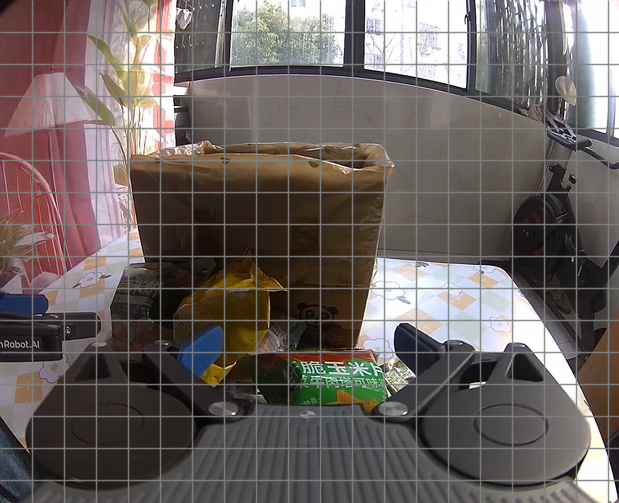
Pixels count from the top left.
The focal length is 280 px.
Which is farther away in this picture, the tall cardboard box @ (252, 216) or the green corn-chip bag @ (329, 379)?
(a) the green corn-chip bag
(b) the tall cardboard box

b

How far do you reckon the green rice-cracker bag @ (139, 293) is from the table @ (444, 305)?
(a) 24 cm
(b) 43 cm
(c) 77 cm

b

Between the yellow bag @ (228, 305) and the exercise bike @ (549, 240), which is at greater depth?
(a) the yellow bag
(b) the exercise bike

b

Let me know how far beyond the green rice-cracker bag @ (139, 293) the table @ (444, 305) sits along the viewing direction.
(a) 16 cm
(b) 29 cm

a

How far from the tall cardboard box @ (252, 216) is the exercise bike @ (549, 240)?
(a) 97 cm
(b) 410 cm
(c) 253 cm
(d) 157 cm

d

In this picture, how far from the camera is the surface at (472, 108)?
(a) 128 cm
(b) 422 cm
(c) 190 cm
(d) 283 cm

a

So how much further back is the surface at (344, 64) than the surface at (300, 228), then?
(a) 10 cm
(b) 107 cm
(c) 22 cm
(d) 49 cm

b

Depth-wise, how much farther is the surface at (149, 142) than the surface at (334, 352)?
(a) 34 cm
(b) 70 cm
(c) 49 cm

c

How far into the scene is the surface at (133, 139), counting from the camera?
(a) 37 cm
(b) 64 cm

b

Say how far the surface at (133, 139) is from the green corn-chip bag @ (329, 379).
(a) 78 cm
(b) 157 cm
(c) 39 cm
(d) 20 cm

a

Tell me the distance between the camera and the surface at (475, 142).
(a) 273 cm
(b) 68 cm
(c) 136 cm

c

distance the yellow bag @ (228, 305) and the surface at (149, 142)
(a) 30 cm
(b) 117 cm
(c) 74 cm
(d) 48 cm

c

